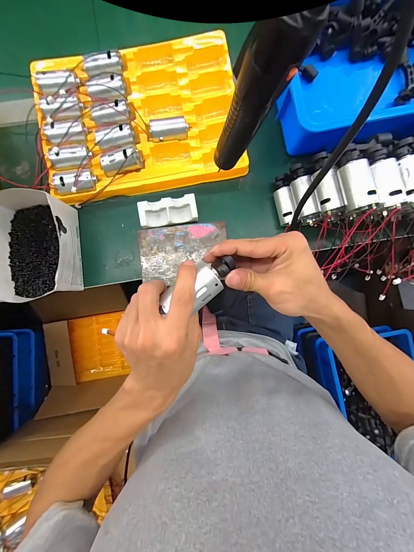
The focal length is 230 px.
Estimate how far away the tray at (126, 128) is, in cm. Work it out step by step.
Endpoints: (37, 121), (234, 87)
True size ≈ 32.9 cm
Apparent size = √((234 - 37)² + (121 - 87)²) = 200 px
Depth = focal length × true size / apparent size = 230 × 32.9 / 200 = 37.8 cm
